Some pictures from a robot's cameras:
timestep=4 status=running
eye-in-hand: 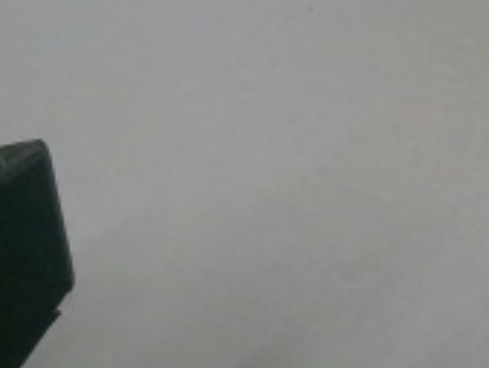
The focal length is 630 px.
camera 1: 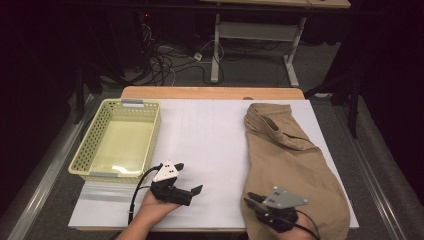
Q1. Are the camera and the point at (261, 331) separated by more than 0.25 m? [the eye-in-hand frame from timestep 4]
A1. no

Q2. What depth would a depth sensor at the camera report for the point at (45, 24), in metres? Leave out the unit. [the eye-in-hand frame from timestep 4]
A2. 0.196

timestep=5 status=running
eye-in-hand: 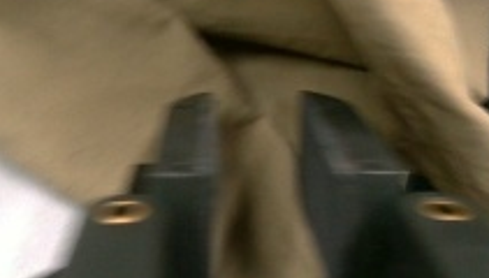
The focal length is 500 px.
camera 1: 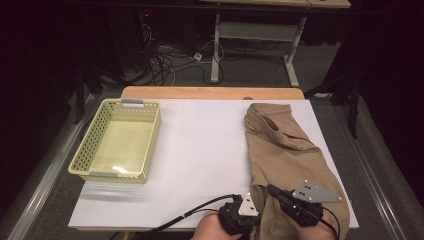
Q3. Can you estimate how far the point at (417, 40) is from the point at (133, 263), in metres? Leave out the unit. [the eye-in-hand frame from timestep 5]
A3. 0.074

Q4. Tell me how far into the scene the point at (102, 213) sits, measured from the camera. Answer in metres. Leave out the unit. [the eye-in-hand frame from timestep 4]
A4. 0.150

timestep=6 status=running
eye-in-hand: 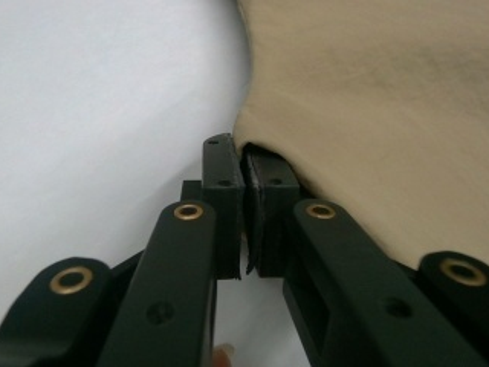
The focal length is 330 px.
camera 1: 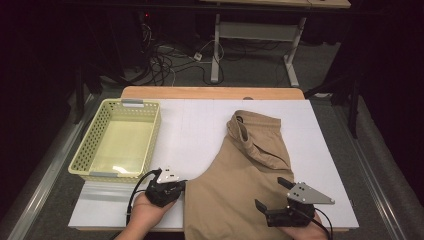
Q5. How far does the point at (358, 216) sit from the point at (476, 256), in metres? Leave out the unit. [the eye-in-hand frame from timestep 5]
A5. 0.021

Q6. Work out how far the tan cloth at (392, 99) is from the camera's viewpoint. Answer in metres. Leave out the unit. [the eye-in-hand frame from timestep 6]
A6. 0.136

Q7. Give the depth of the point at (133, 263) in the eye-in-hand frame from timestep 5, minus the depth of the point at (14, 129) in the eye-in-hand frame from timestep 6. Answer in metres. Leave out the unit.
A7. -0.049

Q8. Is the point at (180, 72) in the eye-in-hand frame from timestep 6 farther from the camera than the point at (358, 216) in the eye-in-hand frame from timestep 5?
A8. yes

